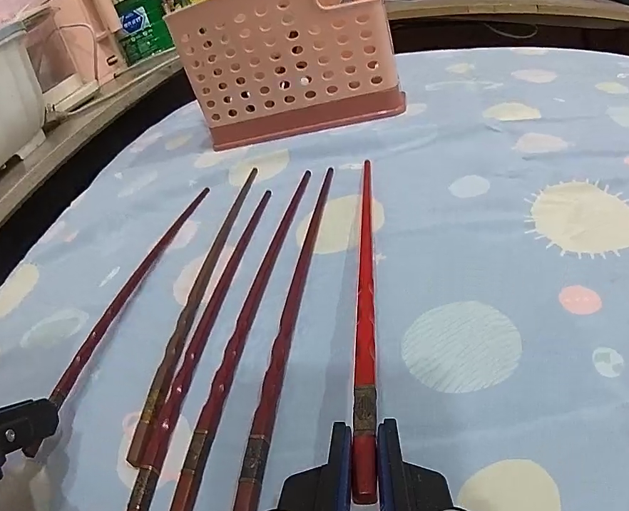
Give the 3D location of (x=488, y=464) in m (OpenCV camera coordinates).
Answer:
(0.058, 0.069, 0.127)

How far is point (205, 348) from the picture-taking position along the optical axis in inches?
8.30

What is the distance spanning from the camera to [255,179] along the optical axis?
1.104 feet

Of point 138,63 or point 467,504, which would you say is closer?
point 467,504

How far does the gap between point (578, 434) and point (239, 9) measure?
0.367m

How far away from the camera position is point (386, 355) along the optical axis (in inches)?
6.92

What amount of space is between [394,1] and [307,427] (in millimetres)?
851

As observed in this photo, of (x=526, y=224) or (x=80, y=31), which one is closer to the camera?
(x=526, y=224)

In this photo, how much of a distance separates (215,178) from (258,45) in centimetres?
11.9

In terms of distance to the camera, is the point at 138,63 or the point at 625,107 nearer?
the point at 625,107

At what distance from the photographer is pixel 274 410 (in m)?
0.170

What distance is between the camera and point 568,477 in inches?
4.43

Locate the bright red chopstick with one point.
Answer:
[364, 276]

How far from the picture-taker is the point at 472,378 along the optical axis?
155 millimetres

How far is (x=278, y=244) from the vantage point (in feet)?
0.838

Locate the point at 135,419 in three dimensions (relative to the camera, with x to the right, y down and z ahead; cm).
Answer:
(-8.8, 7.5, 19.0)

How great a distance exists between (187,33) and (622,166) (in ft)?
1.164

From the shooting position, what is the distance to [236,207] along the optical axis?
0.305 meters
